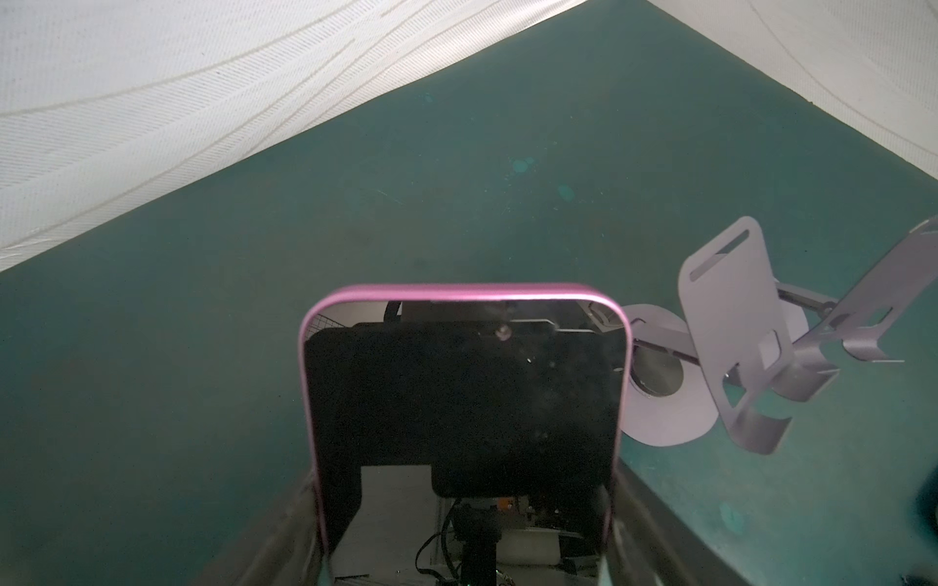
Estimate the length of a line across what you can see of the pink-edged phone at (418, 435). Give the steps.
Real size ≈ 7.0 cm
Edge pixels: (309, 436), (619, 434)
Size in pixels = √((619 - 309)² + (436 - 434)²) = 310 px
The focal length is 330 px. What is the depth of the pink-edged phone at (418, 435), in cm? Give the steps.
Distance from the camera = focal length × real size / size in pixels = 330 × 7.0 / 310 = 7.5 cm
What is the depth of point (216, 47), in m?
0.214
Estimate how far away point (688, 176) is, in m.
0.283
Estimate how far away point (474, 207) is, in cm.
25.5
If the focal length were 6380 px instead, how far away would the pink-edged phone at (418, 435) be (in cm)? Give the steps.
Distance from the camera = focal length × real size / size in pixels = 6380 × 7.0 / 310 = 144.1 cm
